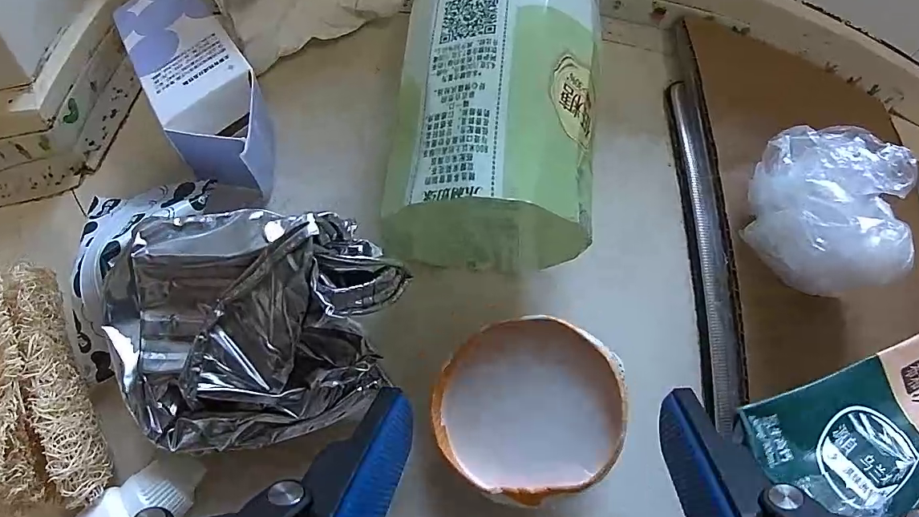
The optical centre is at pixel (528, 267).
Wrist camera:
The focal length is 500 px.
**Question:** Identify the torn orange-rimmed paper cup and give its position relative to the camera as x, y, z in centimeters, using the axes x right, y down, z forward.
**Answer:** 0.1, 3.7, 11.8

